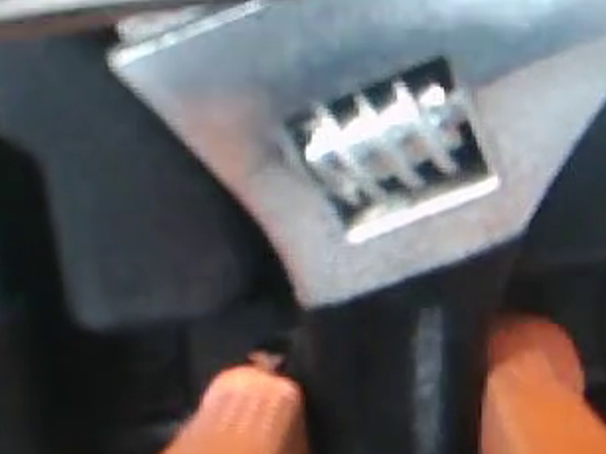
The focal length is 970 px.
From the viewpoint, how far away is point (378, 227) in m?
0.094

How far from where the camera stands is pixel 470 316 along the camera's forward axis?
99 millimetres

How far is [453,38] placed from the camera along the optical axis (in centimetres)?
8.5

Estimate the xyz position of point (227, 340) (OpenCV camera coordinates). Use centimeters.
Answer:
(-0.9, 1.3, 11.6)

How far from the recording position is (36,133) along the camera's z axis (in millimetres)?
97

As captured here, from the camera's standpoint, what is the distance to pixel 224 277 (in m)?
0.103

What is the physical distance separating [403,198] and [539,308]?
0.110ft

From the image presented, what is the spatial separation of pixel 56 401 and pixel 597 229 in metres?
0.064

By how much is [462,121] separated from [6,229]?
0.169ft

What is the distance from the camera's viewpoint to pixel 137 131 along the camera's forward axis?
0.096m

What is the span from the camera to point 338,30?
85 mm

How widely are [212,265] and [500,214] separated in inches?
1.19

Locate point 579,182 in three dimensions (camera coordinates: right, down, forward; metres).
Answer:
(0.028, -0.004, 0.098)

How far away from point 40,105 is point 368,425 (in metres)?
0.046

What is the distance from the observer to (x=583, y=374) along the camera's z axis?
122mm

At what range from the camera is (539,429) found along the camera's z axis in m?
0.092

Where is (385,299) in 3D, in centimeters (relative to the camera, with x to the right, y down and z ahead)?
(0.8, 0.7, 9.8)
